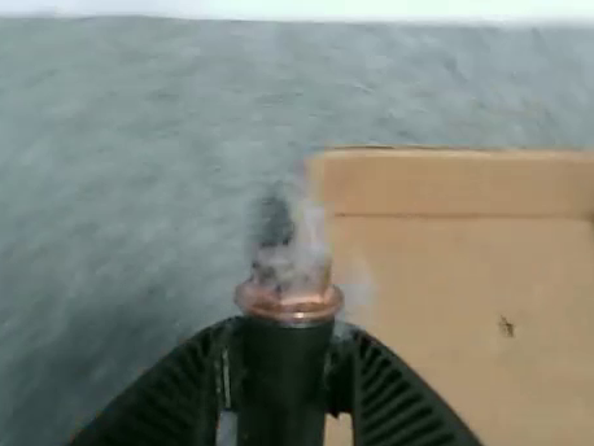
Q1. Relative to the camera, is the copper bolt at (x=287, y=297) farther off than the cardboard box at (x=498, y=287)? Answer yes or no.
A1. no

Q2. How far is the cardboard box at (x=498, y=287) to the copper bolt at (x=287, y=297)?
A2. 161 millimetres

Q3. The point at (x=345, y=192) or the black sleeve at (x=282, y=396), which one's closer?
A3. the black sleeve at (x=282, y=396)

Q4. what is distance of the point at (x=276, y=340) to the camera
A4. 113 millimetres

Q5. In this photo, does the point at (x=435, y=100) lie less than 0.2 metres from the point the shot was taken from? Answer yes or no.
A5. no

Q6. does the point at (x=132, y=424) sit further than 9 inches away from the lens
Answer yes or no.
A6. no

